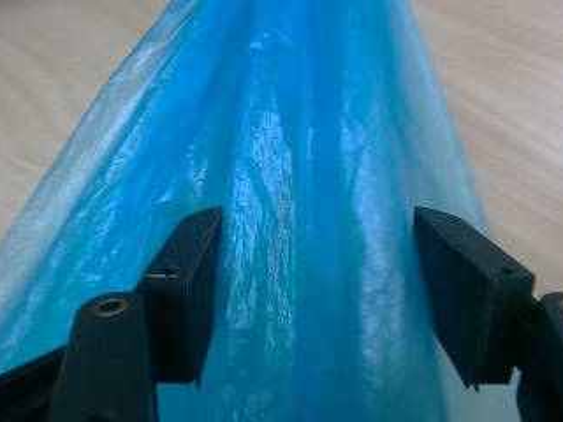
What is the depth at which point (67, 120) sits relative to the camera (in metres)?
0.154

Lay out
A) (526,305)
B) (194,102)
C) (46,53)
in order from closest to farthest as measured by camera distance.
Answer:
(526,305), (194,102), (46,53)

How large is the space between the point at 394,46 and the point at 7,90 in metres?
0.167

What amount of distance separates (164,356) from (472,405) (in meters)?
0.075

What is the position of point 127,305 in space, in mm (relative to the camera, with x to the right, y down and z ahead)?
(-26, 16, 65)

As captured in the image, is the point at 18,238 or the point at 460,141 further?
the point at 460,141

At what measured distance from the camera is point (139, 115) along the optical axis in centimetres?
13.5

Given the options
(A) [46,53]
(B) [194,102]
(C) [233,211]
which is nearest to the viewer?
(C) [233,211]

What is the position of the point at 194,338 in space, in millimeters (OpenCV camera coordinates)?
(-17, 24, 73)

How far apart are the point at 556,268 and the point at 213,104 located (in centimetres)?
13.9

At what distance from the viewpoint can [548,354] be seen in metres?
0.060

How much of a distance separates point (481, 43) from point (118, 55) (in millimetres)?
168

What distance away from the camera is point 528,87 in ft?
0.559

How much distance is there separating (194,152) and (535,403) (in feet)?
0.349

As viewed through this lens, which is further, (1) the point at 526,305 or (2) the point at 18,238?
(2) the point at 18,238

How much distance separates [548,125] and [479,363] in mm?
135

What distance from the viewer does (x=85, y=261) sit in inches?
3.85

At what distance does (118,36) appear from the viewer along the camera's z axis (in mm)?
174

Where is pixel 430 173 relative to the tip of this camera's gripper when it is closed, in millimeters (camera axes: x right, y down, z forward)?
(44, -20, 26)

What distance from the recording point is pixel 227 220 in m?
0.106

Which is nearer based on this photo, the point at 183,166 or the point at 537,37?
the point at 183,166

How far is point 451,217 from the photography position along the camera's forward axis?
0.317 ft

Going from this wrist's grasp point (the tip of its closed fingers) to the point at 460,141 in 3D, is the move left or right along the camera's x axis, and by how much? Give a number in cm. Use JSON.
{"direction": "right", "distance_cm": 6.4}

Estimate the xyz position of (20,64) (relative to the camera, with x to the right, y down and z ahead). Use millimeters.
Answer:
(-112, -63, 163)

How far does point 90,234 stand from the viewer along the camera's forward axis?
0.102 m

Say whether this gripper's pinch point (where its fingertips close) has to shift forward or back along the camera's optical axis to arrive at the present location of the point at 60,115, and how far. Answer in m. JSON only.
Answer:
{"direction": "forward", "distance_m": 0.042}

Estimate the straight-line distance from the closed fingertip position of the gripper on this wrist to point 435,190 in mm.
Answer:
51
